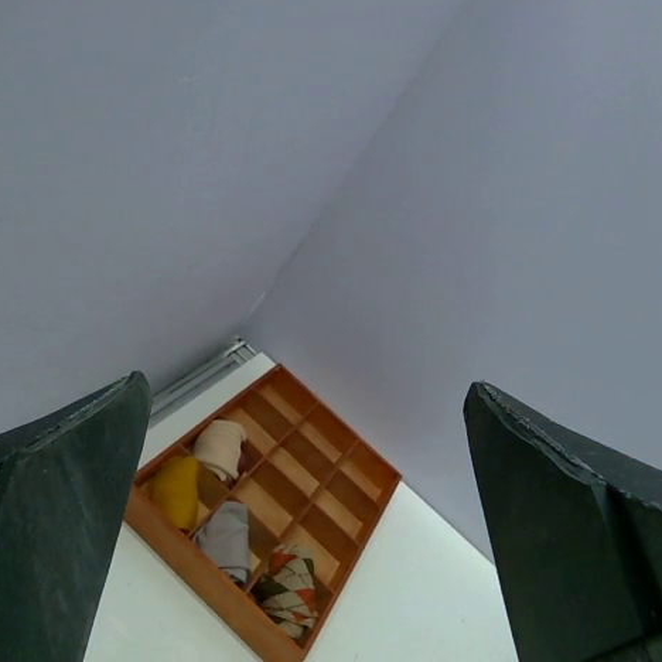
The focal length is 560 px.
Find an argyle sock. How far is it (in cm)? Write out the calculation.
Location: (290, 587)
Edge pixels: (274, 620), (314, 561)
Size in pixels = sqrt((314 - 274)^2 + (620 - 561)^2) = 71 px
Actual size ≈ 7.2 cm
Depth = focal length * actual size / size in pixels = 560 * 7.2 / 71 = 56.8 cm
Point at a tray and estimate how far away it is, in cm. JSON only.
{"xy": [197, 572], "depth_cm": 57.2}
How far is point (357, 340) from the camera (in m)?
0.843
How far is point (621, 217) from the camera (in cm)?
65.0
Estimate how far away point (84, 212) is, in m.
0.363
